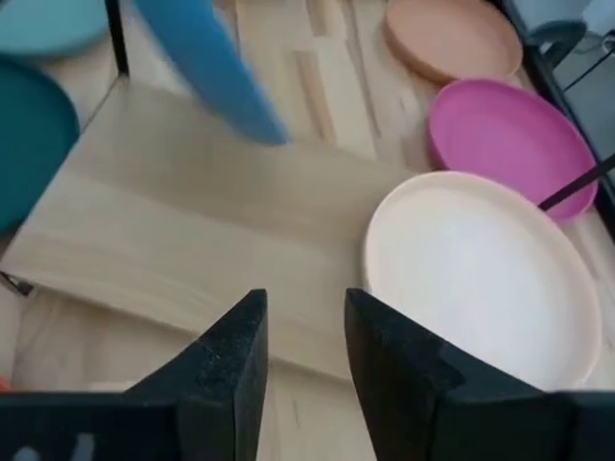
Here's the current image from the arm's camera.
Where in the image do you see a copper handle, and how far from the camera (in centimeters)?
I can't spot any copper handle.
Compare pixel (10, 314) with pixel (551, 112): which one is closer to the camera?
pixel (10, 314)
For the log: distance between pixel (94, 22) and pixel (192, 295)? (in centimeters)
about 33.7 cm
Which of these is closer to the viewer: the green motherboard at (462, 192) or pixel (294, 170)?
I can't find the green motherboard in this picture.
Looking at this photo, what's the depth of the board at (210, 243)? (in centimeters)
about 30.4 cm
